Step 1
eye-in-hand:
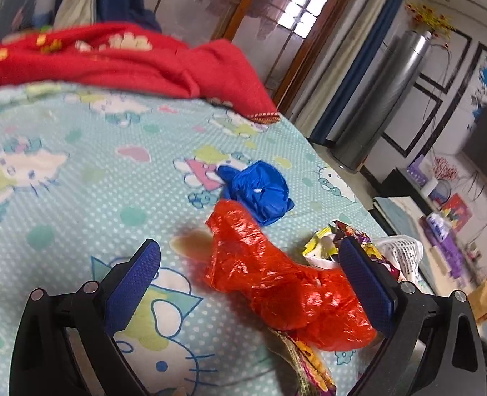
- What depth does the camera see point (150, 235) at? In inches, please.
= 6.0
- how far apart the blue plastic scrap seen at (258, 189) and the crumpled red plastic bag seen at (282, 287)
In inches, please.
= 4.4
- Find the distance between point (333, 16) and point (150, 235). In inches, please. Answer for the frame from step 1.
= 89.0
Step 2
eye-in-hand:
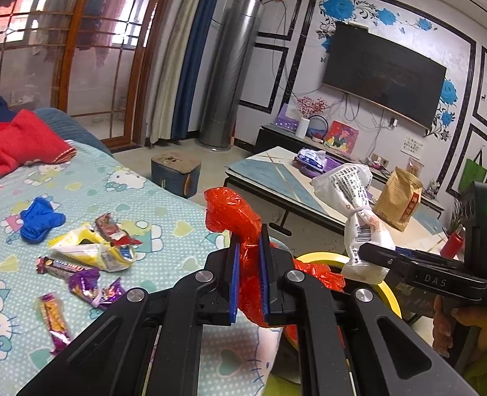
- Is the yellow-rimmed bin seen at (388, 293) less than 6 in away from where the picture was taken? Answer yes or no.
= No.
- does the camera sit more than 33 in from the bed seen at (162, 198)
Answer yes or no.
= No.
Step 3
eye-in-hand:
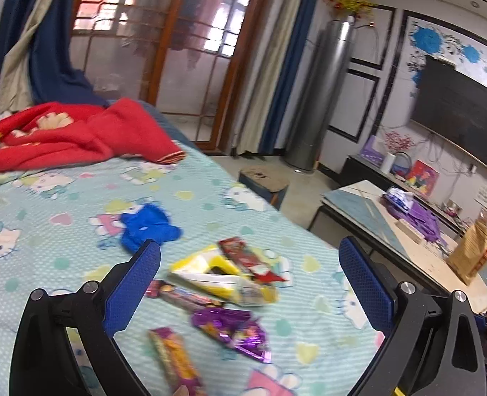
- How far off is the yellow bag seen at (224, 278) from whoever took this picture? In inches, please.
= 8.7
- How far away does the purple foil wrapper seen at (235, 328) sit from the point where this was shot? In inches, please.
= 7.0
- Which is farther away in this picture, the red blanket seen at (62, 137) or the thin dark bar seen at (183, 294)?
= red blanket
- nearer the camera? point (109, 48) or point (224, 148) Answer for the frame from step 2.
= point (109, 48)
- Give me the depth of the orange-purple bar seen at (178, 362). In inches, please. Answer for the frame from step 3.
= 5.2
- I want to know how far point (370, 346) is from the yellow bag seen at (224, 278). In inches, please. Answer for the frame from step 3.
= 7.8
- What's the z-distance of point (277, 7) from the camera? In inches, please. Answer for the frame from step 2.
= 72.1
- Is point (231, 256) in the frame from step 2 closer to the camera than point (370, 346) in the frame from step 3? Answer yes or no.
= Yes.
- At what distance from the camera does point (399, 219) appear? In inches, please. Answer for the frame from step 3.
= 33.6
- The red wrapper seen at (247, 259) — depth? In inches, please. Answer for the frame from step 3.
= 10.1
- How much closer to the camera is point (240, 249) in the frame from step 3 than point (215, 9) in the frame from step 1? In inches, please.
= 34.4
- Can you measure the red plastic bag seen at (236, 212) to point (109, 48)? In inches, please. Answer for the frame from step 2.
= 81.8
